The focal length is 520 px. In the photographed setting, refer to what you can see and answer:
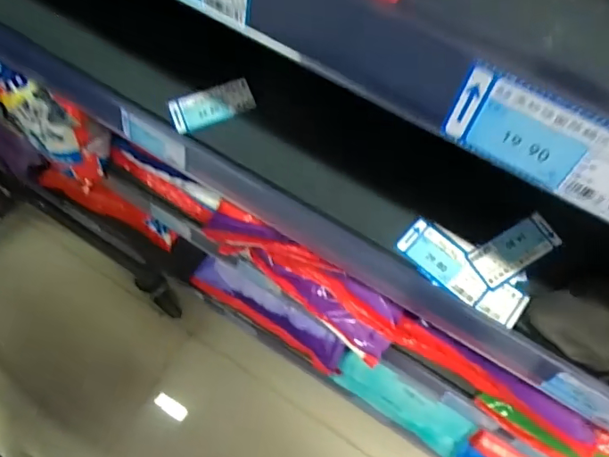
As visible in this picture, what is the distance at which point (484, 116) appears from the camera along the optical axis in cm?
22.1

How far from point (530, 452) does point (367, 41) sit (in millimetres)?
685

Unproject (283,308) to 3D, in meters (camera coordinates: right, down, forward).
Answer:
(-0.039, 0.150, 0.979)

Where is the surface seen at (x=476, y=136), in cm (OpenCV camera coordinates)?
(7.6, -4.1, 23.0)

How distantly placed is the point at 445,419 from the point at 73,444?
0.848 metres

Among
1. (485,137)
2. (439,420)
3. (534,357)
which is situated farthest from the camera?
(439,420)

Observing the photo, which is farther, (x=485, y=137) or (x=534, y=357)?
(x=534, y=357)

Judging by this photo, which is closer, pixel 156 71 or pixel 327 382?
pixel 156 71

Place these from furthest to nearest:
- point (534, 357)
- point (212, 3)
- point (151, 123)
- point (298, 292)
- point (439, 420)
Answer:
point (439, 420) > point (298, 292) > point (151, 123) > point (534, 357) > point (212, 3)

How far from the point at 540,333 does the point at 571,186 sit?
0.794ft

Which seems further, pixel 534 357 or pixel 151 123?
pixel 151 123

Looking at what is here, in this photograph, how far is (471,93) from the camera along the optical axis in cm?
21.9

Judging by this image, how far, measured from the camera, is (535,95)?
0.672 ft

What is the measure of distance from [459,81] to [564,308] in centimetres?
26.3

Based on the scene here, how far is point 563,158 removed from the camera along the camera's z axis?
0.215 meters

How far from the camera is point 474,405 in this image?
71.7 cm

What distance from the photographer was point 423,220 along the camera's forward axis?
1.536ft

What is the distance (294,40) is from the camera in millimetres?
248

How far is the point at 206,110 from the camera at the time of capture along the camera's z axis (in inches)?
20.37

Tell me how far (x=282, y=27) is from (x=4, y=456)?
3.918 feet

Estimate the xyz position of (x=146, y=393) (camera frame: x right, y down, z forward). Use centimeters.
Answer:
(-39.8, 41.5, 131.5)

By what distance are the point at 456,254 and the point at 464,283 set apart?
0.026 metres

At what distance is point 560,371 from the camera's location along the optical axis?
434 millimetres
